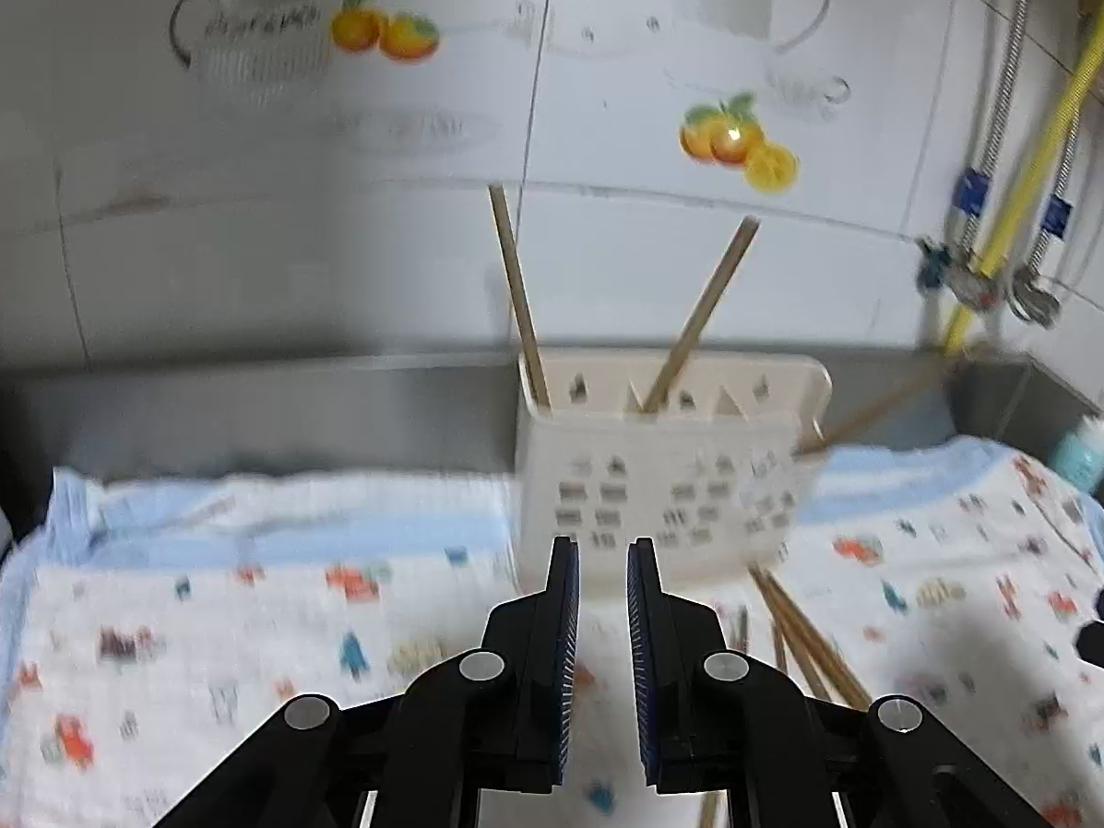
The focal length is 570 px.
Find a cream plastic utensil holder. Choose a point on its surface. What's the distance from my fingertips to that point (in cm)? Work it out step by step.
Where the fingertips would meet: pixel (600, 560), depth ≈ 13.1 cm
Cream plastic utensil holder: pixel (706, 475), depth ≈ 30.8 cm
Forward = object depth - fingertip depth = 30.8 - 13.1 = 17.7 cm
Right of the fingertips ≈ 5.8 cm
Down from the fingertips ≈ 0.0 cm
Distance = √(forward² + right² + down²) = √(17.7² + 5.8² + 0.0²) = 18.6 cm
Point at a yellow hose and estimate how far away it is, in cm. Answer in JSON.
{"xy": [1054, 142], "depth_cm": 34.9}
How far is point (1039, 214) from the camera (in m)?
0.44
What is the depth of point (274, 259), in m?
0.31
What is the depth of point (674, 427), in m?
0.28
